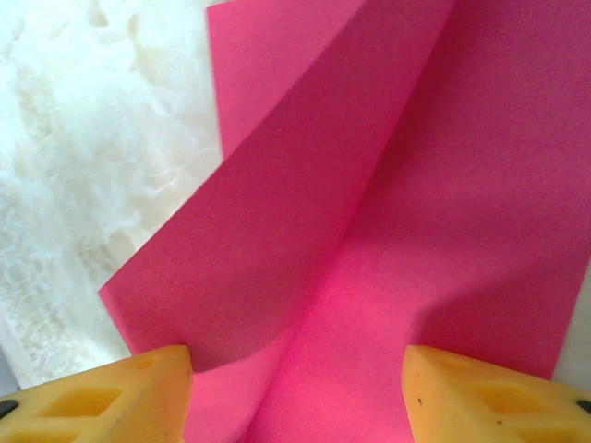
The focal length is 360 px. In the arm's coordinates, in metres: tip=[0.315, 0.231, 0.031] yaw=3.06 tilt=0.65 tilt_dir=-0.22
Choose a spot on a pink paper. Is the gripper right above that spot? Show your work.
Pink paper: pixel (460, 257)
Spot straight below the gripper: (338, 324)
Error right in the picture ~ 0.031 m
Error up in the picture ~ 0.032 m
Picture right, in the arm's axes = (cos(yaw), sin(yaw)) = (cos(3.06), sin(3.06)) = (-0.997, 0.082)
Picture up, in the arm's axes = (-sin(yaw), cos(yaw)) = (-0.082, -0.997)
Move = error right * picture right + error up * picture up = 0.031 * (-0.997, 0.082) + 0.032 * (-0.082, -0.997) = (-0.034, -0.029) m
Target = tip + move = (0.315, 0.231) + (-0.034, -0.029) = (0.281, 0.202) m
Length of the move = sqrt((-0.034)**2 + (-0.029)**2) = 0.045 m
Lined up (within 0.02 m)? 0.045 >= 0.02, so no
